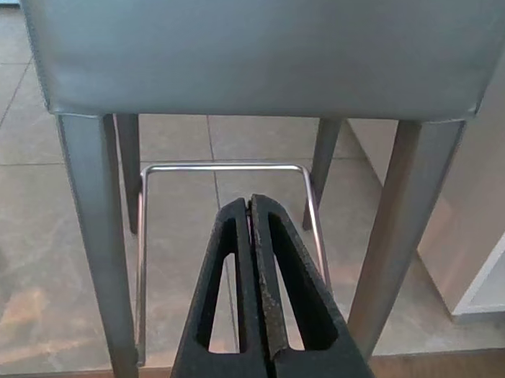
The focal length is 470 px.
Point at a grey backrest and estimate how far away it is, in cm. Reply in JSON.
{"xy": [334, 42], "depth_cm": 36.9}
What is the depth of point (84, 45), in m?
0.367
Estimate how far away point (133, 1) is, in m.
0.344
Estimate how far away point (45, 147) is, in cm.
130.6
